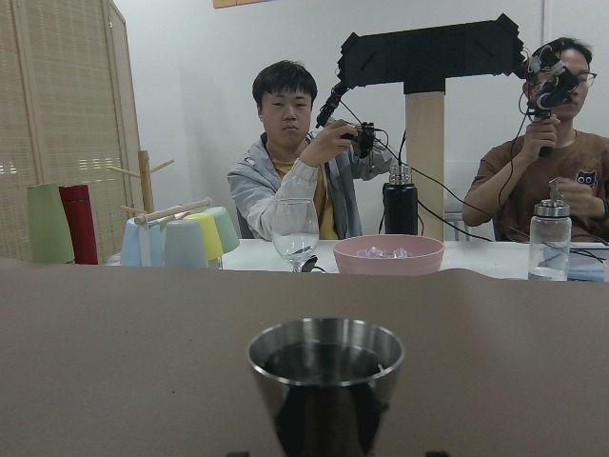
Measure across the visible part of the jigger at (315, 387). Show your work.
Physical size ≈ 6.1 cm
Edges: (258, 387), (393, 387)
Size in pixels = 393 - 258 = 135 px
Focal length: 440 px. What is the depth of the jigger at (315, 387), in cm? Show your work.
Depth = focal length * physical size / size in pixels = 440 * 6.1 / 135 = 19.9 cm
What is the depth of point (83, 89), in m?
1.691
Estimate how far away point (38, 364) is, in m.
0.385
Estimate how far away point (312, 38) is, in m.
2.429
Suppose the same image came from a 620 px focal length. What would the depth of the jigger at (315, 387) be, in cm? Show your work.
Depth = focal length * physical size / size in pixels = 620 * 6.1 / 135 = 28.0 cm
